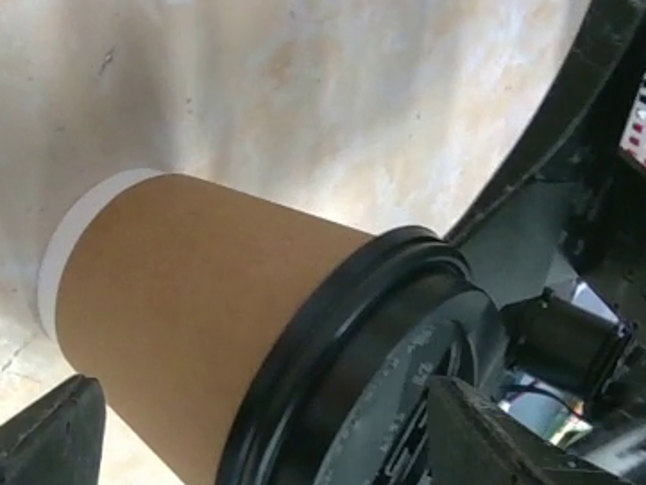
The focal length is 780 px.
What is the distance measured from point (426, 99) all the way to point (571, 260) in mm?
109

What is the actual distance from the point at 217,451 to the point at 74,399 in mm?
40

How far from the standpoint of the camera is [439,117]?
1.185ft

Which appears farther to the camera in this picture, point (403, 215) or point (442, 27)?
point (403, 215)

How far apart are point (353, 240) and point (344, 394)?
0.133 ft

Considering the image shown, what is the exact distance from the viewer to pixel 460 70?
360 mm

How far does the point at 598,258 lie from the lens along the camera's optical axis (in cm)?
26.4

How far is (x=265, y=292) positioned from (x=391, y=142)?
0.18m

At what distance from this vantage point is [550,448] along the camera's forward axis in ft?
0.35

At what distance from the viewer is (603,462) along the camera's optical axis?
0.631ft

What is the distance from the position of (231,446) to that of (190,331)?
31 millimetres

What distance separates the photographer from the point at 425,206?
1.273 feet

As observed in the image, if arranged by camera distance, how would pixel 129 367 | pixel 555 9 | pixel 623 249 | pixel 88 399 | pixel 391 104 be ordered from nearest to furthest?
pixel 88 399, pixel 129 367, pixel 623 249, pixel 391 104, pixel 555 9

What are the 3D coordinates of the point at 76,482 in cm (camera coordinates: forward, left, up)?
(12.0, 4.0, -3.9)

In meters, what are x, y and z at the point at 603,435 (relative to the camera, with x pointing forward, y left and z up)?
(0.191, -0.068, -0.047)

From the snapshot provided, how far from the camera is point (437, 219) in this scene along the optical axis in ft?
1.33

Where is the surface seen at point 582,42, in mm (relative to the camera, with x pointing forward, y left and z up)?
(235, -75, 58)

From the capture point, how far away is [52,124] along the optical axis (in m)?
0.19

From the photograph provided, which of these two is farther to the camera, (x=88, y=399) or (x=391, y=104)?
(x=391, y=104)

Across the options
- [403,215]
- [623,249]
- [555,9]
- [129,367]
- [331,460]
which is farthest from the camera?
[555,9]

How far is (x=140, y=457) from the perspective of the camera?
276mm

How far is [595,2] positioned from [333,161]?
0.358 ft

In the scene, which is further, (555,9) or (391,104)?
(555,9)
